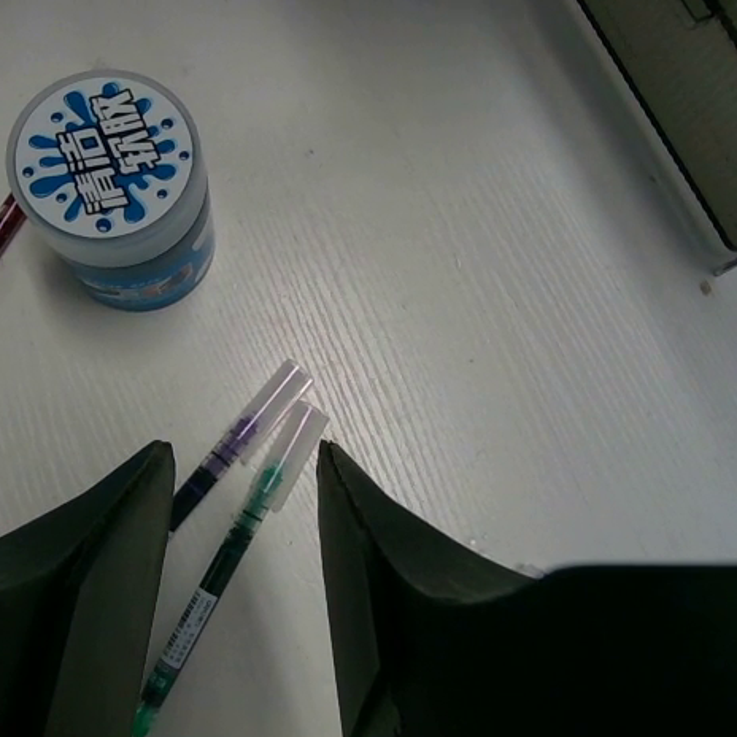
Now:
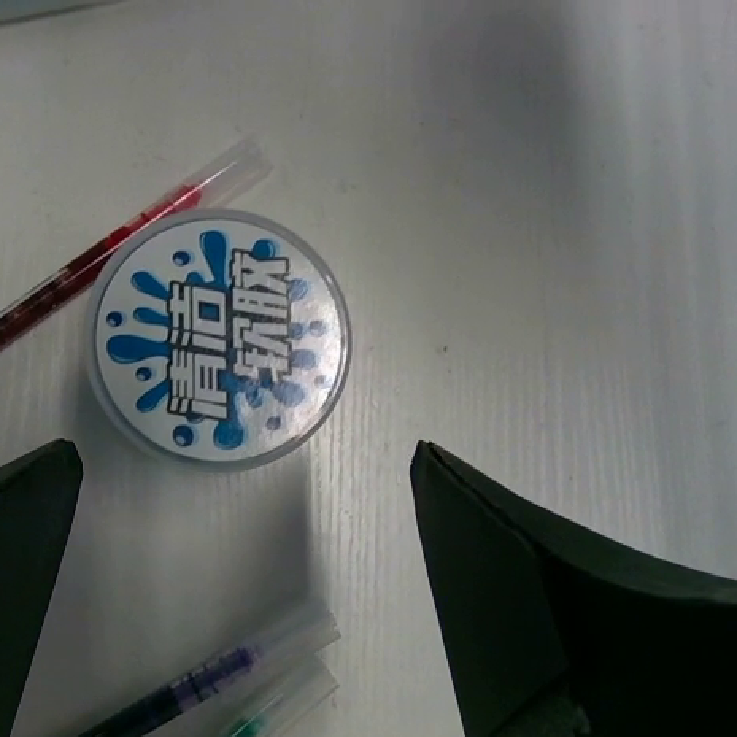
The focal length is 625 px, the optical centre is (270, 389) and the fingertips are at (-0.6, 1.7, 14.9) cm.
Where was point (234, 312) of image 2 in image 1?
[106, 136]
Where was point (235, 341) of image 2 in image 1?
[114, 153]
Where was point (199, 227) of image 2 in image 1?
[60, 93]
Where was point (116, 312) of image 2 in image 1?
[27, 167]
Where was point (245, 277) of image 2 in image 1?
[104, 112]
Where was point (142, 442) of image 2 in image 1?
[78, 240]
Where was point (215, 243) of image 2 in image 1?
[75, 99]
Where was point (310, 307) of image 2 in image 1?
[157, 112]
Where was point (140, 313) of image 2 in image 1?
[44, 162]
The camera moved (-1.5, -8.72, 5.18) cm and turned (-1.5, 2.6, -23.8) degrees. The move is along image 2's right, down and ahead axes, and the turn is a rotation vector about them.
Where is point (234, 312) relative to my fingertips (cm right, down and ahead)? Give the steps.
In image 1: (106, 136)
Lens distortion: small
Without the rotation = (106, 136) rotated by (1.5, -2.6, 23.8) degrees = (197, 63)
Disparity in y = 63 − 312 = -249 px
Pixels from centre = 63 − 389 = -326 px
Depth = (focal length × move down − pixels from centre × move ahead) ÷ disparity = (625 × (-8.72) − (-326) × 5.18) ÷ (-249) = (-5450 − (-1688.68)) ÷ (-249) = -3761.32 ÷ (-249) = 15.1 cm
Right of the camera = (x − centre x) × depth ÷ focal length = (234 − 270) × 15.1 ÷ 625 = -0.9 cm
Down from the camera = (y − centre y) × depth ÷ focal length = (312 − 389) × 15.1 ÷ 625 = -1.9 cm
Offset = (right, down, depth) − fingertips = (-0.9, -1.9, 15.1) − (-0.6, 1.7, 14.9) = (-0.3, -3.6, 0.2) cm
If I closed now, would that point be between the fingertips? no
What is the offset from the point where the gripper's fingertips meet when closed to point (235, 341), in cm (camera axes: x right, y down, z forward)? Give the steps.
In image 1: (114, 153)
Lens distortion: small
Without the rotation = (114, 153) rotated by (1.5, -2.6, 23.8) degrees = (197, 83)
Disparity in y = 83 − 341 = -258 px
Pixels from centre = 83 − 389 = -306 px
Depth = (focal length × move down − pixels from centre × move ahead) ÷ disparity = (625 × (-8.72) − (-306) × 5.18) ÷ (-258) = (-5450 − (-1585.08)) ÷ (-258) = -3864.92 ÷ (-258) = 15.0 cm
Right of the camera = (x − centre x) × depth ÷ focal length = (235 − 270) × 15.0 ÷ 625 = -0.8 cm
Down from the camera = (y − centre y) × depth ÷ focal length = (341 − 389) × 15.0 ÷ 625 = -1.2 cm
Offset = (right, down, depth) − fingertips = (-0.8, -1.2, 15.0) − (-0.6, 1.7, 14.9) = (-0.2, -2.9, 0.1) cm
If I closed now, would that point be between the fingertips? no
